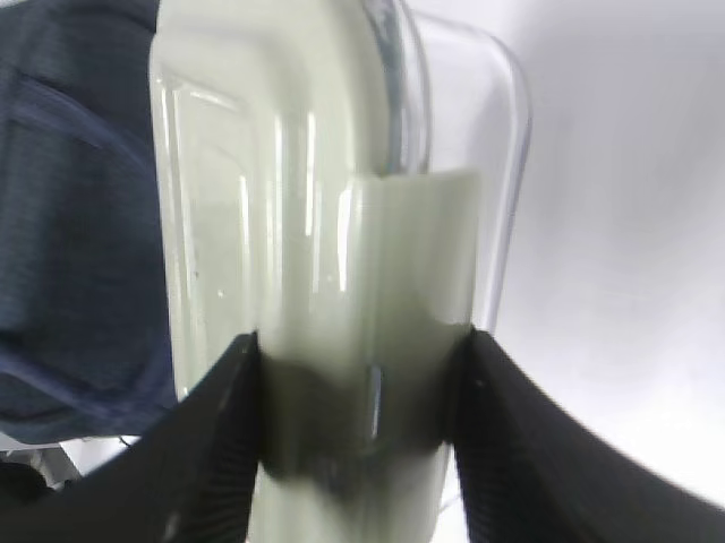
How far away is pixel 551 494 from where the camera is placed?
0.209 ft

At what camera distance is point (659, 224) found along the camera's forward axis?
0.755 ft

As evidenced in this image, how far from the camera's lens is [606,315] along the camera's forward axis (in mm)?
241

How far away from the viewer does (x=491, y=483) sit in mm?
87

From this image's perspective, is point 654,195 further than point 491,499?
Yes

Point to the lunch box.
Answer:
[283, 226]

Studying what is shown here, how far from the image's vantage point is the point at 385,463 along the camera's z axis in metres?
0.11

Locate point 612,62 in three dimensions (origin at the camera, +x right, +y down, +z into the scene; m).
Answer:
(0.112, -0.085, 0.253)

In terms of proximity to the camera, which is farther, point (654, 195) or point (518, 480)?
point (654, 195)

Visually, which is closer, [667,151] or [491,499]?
[491,499]

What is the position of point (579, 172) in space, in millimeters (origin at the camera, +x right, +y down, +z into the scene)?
(99, -36, 258)

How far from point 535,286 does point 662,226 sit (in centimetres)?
6.1

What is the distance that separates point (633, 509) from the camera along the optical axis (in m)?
0.06

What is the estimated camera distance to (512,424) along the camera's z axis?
81mm

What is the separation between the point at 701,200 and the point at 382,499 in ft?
0.60

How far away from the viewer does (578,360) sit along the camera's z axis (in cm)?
24.7

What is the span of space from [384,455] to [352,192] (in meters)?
0.05

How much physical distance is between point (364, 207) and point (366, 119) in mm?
14
